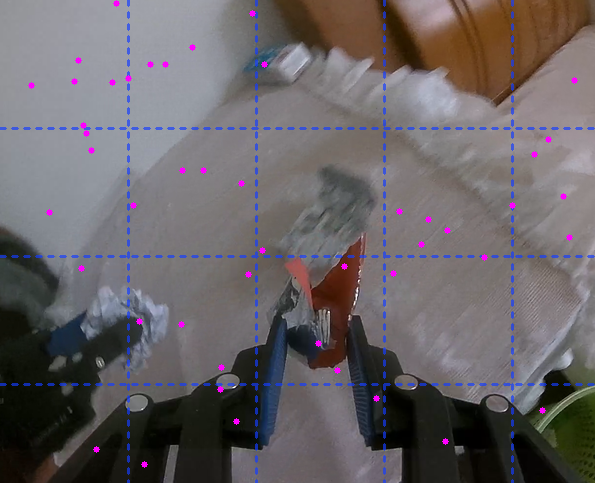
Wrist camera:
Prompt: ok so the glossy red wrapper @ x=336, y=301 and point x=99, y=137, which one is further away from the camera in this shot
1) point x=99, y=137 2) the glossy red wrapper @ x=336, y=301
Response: 1)

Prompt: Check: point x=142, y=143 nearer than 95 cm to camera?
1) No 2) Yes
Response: 2)

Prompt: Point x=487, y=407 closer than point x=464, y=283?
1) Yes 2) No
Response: 1)

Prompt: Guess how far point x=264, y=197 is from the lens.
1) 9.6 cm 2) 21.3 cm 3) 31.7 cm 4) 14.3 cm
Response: 3)

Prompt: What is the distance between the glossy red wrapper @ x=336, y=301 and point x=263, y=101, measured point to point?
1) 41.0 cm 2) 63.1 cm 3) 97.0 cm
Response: 1)

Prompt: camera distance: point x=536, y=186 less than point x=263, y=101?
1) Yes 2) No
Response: 1)

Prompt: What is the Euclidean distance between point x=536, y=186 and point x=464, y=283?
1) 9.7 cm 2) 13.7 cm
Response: 1)

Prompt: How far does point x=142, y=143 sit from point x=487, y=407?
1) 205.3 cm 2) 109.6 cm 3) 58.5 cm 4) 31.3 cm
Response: 3)

